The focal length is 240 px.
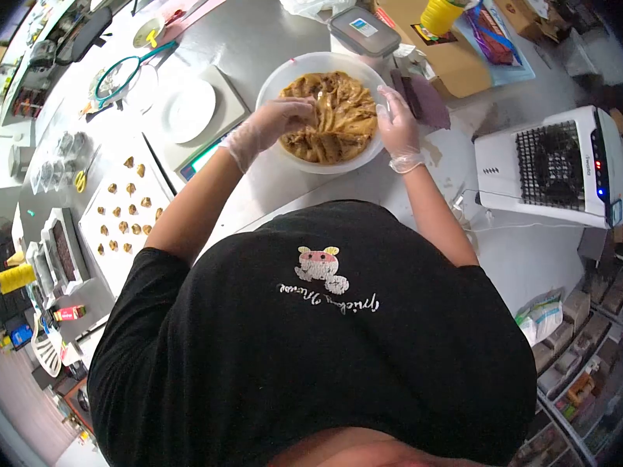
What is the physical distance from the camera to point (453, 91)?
16.63 inches

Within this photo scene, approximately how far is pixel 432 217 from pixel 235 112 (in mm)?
417

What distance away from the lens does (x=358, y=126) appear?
42.2cm

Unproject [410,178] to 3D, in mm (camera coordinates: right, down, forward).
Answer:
(157, -88, 352)

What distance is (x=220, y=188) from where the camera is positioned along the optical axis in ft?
0.984

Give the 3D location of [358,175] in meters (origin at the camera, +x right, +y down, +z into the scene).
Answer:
(0.236, -0.295, 1.166)

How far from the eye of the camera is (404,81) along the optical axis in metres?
0.444

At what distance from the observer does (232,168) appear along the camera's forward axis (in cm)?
30.4

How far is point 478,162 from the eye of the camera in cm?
116.9

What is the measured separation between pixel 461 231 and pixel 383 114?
0.752ft

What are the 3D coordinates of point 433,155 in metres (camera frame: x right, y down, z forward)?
(0.737, -0.477, 1.256)

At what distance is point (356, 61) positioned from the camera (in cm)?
36.1

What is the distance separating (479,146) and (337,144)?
1260mm

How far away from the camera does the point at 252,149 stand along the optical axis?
316 mm

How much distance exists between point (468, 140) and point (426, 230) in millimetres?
1348

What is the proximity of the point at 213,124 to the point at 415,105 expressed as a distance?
0.444 meters

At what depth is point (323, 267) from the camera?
0.643ft
